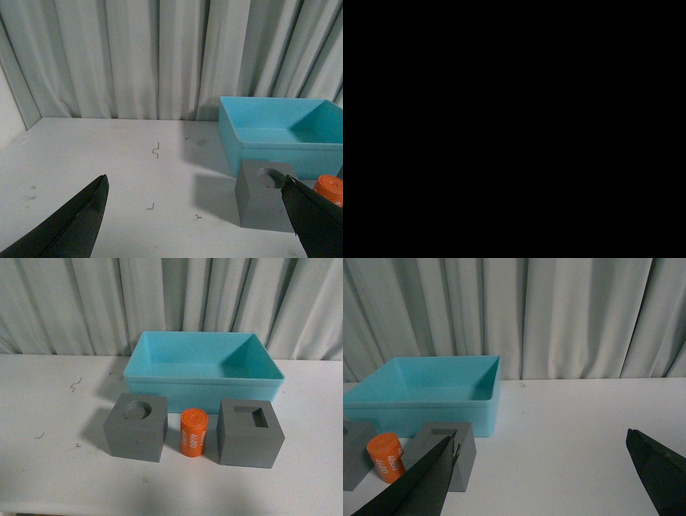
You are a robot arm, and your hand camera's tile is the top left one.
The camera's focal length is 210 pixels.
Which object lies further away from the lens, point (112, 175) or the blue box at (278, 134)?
blue box at (278, 134)

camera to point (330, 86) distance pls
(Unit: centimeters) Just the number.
62.3

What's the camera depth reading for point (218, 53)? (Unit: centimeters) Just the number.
56.1

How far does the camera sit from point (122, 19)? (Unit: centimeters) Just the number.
52.2

